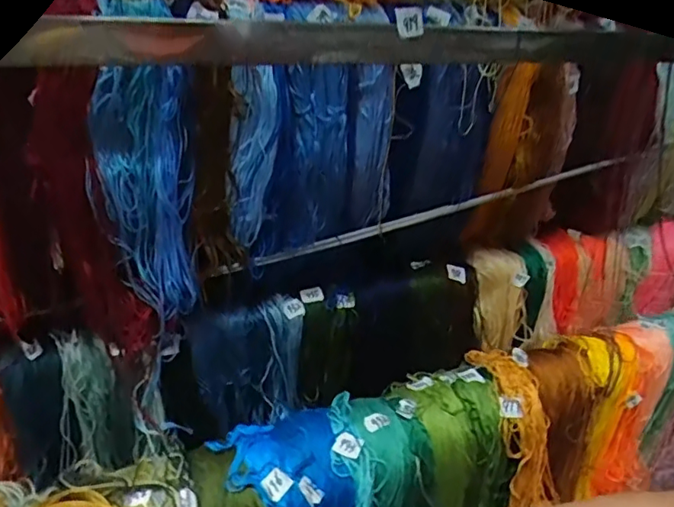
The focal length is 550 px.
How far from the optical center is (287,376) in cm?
60.8

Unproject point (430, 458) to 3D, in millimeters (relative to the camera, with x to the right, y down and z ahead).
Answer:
(84, 184, 495)

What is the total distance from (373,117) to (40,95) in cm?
29.6

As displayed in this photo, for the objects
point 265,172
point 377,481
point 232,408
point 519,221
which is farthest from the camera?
point 519,221

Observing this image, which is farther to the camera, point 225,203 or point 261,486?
point 225,203

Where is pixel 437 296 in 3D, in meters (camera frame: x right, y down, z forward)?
(0.126, 0.054, 0.693)

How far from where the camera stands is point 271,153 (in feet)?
1.68

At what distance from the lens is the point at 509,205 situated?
685 millimetres

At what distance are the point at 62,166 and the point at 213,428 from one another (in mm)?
299

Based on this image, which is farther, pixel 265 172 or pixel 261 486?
pixel 265 172

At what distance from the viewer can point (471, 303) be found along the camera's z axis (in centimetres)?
71.6

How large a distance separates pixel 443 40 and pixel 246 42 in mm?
201

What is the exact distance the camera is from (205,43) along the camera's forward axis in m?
0.45

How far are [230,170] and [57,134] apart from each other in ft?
0.48

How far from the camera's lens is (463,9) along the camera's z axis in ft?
1.91

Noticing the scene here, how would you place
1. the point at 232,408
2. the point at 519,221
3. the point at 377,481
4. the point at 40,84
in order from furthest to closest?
the point at 519,221 → the point at 232,408 → the point at 377,481 → the point at 40,84

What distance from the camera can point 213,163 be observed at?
0.51 metres

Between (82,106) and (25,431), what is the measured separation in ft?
0.97

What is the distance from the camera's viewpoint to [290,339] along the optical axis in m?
0.61

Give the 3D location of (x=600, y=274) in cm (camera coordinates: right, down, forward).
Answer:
(37.8, 3.0, 79.0)

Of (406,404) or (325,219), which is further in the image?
(325,219)

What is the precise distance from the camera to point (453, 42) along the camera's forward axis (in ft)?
1.79

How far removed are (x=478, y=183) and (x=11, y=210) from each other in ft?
1.65
